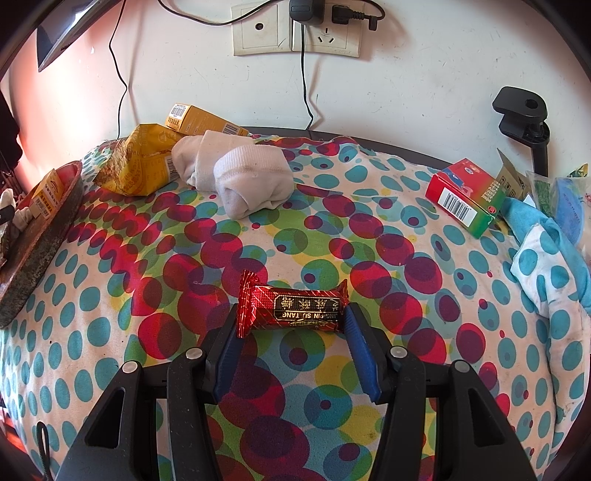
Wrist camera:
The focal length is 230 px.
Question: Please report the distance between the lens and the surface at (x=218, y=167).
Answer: Roughly 14.7 centimeters from the viewpoint.

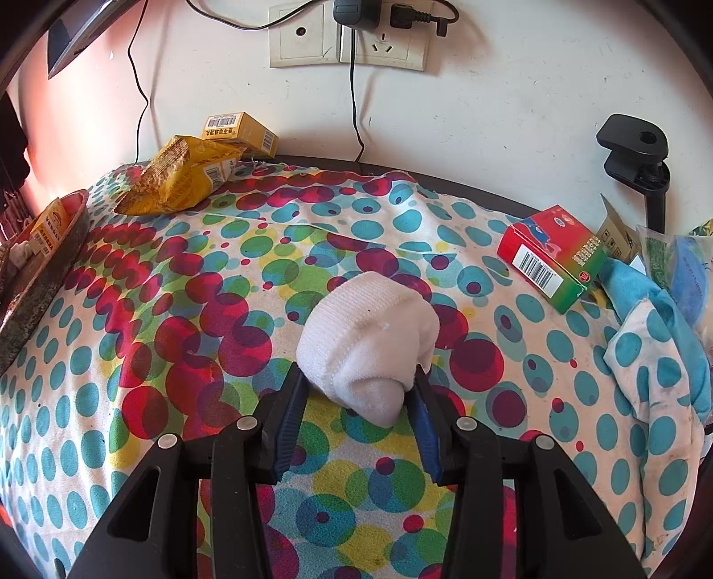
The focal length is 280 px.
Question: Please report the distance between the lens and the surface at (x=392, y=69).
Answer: Roughly 19.4 centimeters from the viewpoint.

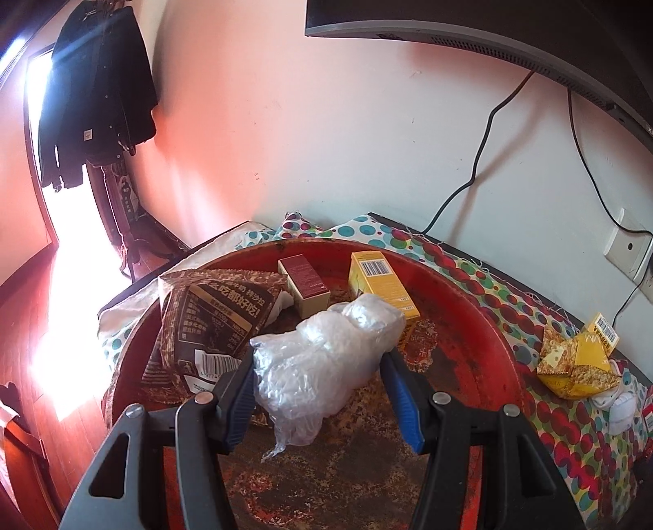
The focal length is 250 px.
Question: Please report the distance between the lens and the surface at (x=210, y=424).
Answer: Roughly 6.3 centimeters from the viewpoint.

